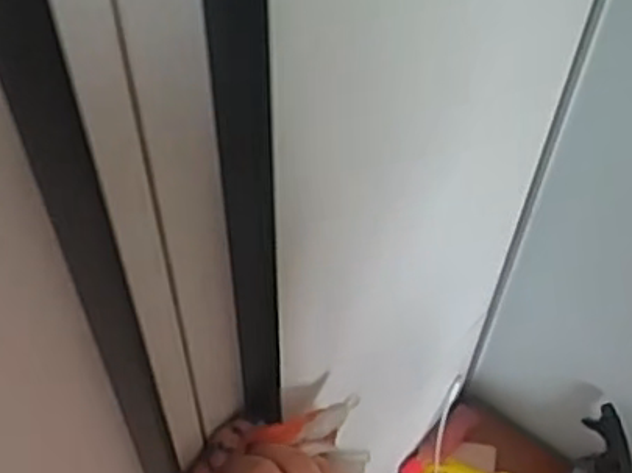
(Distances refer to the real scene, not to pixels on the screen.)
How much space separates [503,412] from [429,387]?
0.505 feet

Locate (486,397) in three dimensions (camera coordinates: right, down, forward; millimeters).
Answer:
(206, 195, 1045)

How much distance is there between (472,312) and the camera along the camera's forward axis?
0.895 m

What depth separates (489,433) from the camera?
104.0 cm

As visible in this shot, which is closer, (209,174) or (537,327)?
(209,174)

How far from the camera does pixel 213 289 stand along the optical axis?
39.0 cm

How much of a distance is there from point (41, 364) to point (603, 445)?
2.299ft

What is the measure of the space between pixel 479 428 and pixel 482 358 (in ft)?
0.369

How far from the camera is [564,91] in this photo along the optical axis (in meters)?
0.677

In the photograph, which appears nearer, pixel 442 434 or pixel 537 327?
pixel 537 327

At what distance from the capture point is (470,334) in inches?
36.69

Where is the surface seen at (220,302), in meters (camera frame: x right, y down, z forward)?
(-0.044, 0.030, 0.403)

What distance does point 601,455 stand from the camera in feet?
2.966

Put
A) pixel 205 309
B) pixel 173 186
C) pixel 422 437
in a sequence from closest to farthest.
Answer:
pixel 173 186 → pixel 205 309 → pixel 422 437

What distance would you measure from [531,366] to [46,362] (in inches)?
25.53

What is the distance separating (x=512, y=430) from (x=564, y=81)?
510 mm

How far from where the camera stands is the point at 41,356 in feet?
1.340

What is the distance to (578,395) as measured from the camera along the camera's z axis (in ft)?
3.027

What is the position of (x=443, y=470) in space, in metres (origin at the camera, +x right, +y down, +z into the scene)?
(0.152, 0.278, 1.017)

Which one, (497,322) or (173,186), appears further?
(497,322)

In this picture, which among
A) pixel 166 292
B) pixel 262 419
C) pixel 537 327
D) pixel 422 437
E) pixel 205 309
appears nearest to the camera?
pixel 166 292

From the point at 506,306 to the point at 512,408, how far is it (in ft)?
0.549

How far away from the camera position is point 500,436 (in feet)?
3.390
